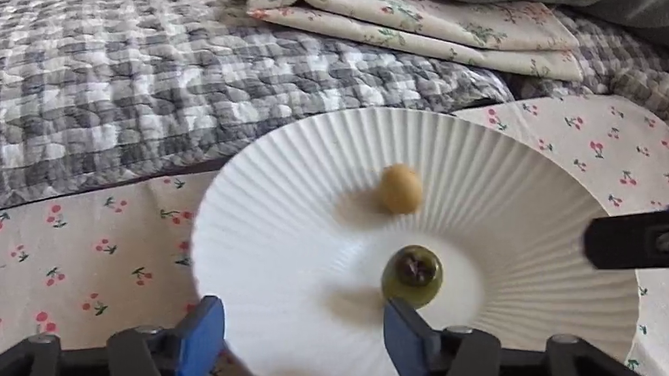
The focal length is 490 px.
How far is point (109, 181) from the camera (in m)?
0.290
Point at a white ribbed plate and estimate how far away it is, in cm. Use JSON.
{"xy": [519, 269], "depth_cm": 24.1}
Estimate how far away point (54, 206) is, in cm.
27.8
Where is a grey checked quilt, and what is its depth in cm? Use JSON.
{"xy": [48, 79], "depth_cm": 29.9}
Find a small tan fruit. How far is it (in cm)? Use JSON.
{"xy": [400, 189], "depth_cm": 26.7}
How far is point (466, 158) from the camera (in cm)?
28.7
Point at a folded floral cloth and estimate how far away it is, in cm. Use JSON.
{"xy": [414, 14], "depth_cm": 37.2}
